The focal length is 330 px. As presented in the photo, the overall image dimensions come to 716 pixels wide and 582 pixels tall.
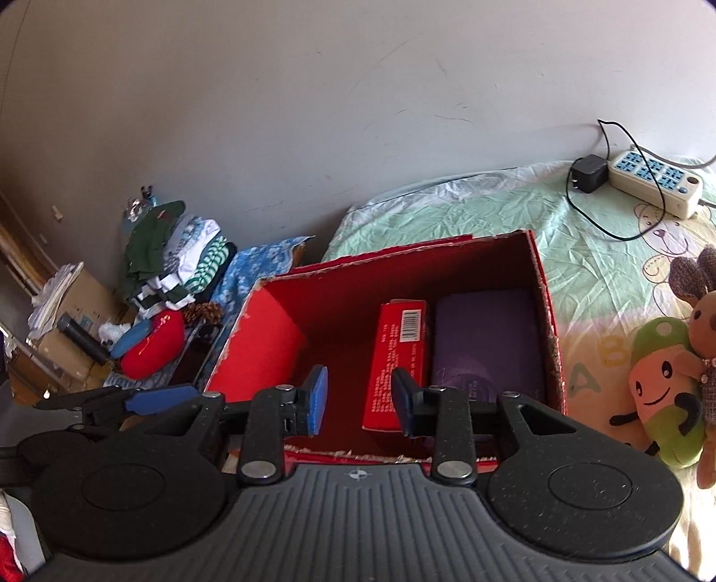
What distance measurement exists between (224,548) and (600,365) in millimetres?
348

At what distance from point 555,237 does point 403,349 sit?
0.959ft

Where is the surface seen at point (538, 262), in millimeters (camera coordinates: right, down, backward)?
(138, -23, -232)

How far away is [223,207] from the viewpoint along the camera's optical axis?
2.703 feet

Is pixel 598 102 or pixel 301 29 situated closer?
pixel 598 102

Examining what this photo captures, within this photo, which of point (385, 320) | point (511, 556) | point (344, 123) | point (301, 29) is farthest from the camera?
point (344, 123)

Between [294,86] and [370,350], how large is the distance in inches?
19.65

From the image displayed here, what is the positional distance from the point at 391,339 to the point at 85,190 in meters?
1.339

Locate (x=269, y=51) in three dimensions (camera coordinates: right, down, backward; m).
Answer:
(-0.170, -0.448, -0.487)

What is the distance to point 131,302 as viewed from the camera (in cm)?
66.5

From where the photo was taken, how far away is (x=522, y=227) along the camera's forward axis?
44.7 centimetres

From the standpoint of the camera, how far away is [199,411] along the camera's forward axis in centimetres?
7.8

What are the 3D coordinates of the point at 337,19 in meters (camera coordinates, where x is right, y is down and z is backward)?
(-0.039, -0.457, -0.423)

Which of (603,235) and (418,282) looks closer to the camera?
(418,282)

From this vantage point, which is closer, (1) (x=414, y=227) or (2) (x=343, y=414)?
(2) (x=343, y=414)

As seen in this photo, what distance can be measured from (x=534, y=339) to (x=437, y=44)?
1.541 ft

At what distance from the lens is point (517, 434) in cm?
6.5

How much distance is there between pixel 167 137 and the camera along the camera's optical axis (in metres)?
0.686

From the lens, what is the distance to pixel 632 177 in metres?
0.363

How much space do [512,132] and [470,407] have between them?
56.9cm

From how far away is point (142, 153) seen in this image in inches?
29.17

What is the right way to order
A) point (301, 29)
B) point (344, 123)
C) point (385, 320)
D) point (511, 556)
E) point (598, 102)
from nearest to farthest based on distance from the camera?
point (511, 556) → point (385, 320) → point (598, 102) → point (301, 29) → point (344, 123)

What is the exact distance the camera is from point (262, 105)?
1.908 feet
